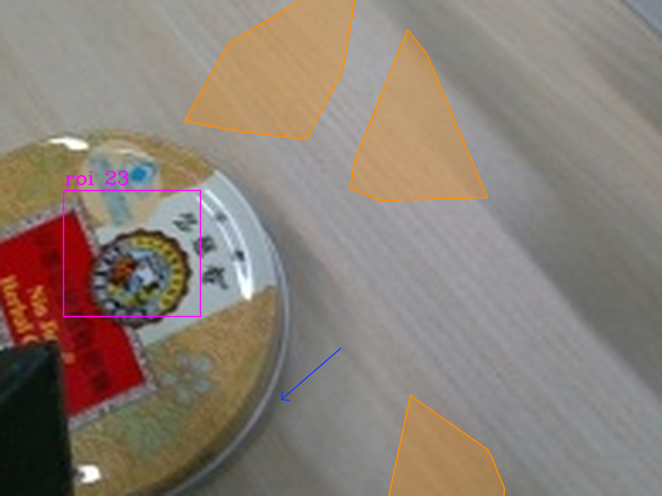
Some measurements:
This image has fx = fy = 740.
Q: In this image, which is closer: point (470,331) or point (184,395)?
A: point (184,395)
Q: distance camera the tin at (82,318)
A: roughly 124 millimeters
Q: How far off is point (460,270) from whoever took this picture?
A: roughly 151 millimeters
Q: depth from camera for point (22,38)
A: roughly 183 millimeters
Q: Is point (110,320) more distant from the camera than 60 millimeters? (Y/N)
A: Y
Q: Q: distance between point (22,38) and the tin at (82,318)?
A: roughly 91 millimeters
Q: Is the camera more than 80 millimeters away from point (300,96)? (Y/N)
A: Y
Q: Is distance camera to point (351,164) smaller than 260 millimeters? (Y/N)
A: Y
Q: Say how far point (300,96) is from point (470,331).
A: roughly 67 millimeters
